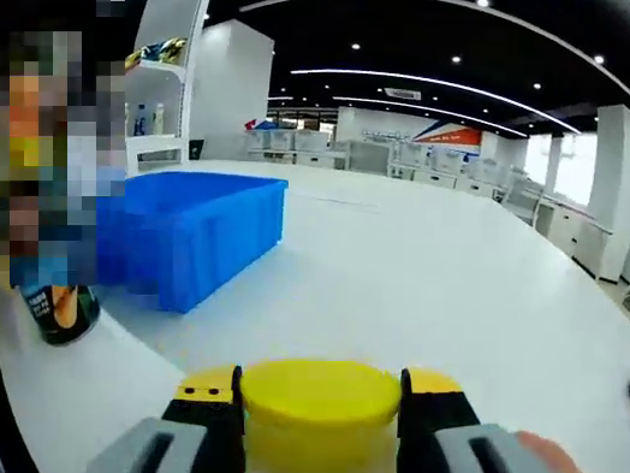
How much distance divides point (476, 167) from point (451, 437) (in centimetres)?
251.7

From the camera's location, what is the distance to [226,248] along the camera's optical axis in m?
0.196

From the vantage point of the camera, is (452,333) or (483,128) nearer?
(452,333)

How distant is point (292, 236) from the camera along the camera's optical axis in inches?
12.56

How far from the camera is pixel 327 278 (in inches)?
9.00

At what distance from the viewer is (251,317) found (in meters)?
0.170

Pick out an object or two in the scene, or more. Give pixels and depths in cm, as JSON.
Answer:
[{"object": "blue box", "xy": [182, 234], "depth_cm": 14.3}, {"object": "round yellow lid", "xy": [319, 396], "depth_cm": 7.8}, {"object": "white table", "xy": [429, 293], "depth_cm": 21.3}]

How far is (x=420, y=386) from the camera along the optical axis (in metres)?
0.077

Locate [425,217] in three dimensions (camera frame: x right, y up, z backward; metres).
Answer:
(0.218, 0.040, -0.471)

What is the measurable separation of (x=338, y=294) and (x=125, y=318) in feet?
0.571

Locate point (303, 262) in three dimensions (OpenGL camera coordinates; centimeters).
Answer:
(-1.2, -2.7, -25.5)

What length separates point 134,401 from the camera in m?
0.086

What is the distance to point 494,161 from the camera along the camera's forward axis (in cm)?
186.5

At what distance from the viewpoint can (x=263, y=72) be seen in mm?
2920

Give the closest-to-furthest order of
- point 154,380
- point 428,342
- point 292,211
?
point 154,380 < point 428,342 < point 292,211

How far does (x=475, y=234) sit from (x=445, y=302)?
278 millimetres

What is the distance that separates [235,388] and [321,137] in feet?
8.744

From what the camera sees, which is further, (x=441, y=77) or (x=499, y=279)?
(x=441, y=77)
